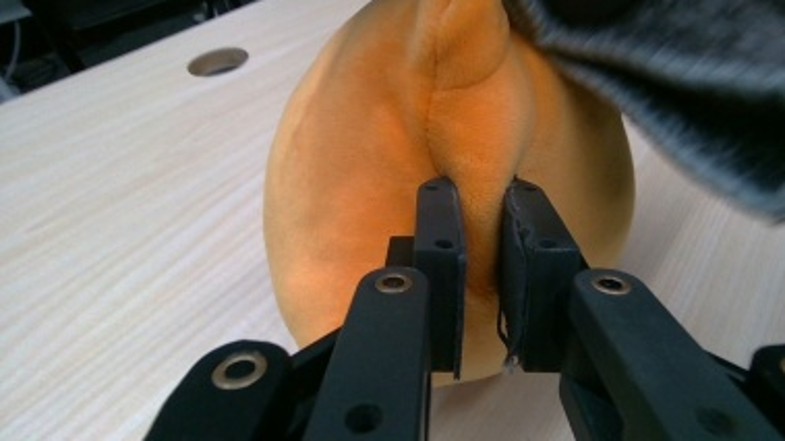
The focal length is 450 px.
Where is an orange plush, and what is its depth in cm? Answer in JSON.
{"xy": [431, 98], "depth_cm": 9.3}
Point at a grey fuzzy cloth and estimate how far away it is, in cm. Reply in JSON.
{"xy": [734, 63], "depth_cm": 8.8}
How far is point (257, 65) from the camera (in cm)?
36.8
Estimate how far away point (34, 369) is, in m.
0.19
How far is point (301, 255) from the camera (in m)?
0.10
